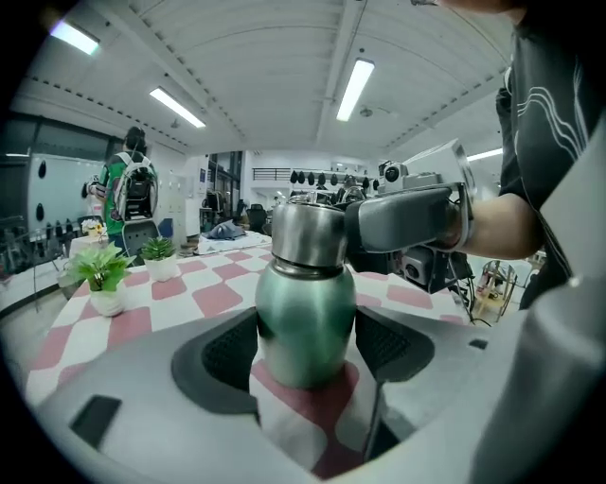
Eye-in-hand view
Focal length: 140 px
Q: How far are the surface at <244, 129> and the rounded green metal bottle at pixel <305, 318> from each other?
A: 3862 millimeters
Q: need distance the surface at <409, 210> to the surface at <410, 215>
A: 3 millimeters
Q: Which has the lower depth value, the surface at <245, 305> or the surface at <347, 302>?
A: The surface at <347, 302>
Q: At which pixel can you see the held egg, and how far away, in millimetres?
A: I'd need a view that shows the held egg, and this one doesn't.
